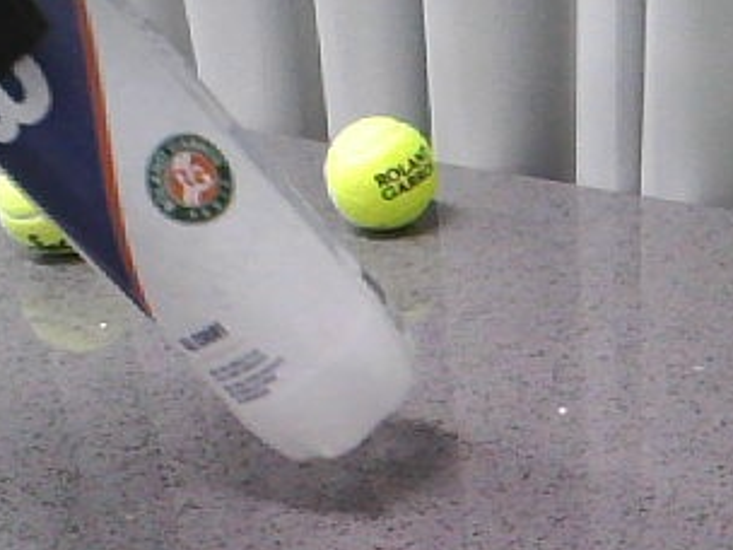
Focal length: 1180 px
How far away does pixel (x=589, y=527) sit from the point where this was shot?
Pixel (x=589, y=527) sits about 43.6 centimetres away.
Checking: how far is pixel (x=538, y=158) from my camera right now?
It's roughly 81.9 centimetres from the lens.
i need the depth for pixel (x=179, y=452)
Looks like 51.7 centimetres.
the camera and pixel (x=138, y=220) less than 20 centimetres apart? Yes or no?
No
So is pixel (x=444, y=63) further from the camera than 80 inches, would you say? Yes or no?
No
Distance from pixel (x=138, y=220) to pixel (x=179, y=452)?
Just about 15.1 centimetres.
